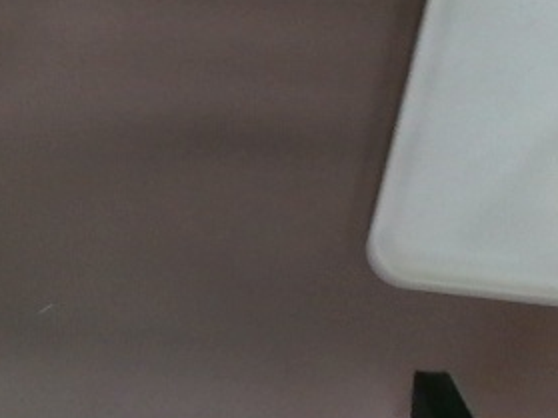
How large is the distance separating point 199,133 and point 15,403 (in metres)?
0.252

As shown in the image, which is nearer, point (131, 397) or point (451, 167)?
point (451, 167)

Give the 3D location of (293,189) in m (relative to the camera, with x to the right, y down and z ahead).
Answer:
(0.008, -0.013, 0.493)

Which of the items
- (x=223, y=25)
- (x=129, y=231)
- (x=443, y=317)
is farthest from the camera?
(x=443, y=317)

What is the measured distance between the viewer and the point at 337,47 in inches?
17.65

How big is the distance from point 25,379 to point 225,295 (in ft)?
0.522

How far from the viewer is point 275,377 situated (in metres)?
0.565

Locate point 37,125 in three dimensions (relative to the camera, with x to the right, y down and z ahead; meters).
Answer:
(-0.147, -0.051, 0.462)

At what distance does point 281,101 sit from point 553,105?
165 mm

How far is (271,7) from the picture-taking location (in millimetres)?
435

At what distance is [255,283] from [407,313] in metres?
0.107

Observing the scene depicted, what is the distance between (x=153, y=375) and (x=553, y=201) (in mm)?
296

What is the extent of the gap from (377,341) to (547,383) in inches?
5.17

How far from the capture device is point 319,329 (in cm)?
54.7

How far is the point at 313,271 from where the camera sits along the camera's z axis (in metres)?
0.523

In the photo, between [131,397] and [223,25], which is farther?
[131,397]

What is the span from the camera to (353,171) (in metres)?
0.489

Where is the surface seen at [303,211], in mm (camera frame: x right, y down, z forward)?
(15, 0, 501)

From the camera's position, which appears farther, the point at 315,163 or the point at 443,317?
the point at 443,317

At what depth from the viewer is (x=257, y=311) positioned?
53.7 centimetres

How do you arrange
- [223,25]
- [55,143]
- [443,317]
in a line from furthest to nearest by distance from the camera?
[443,317] > [55,143] > [223,25]

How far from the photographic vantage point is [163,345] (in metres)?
0.547

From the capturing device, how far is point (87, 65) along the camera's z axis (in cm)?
44.6
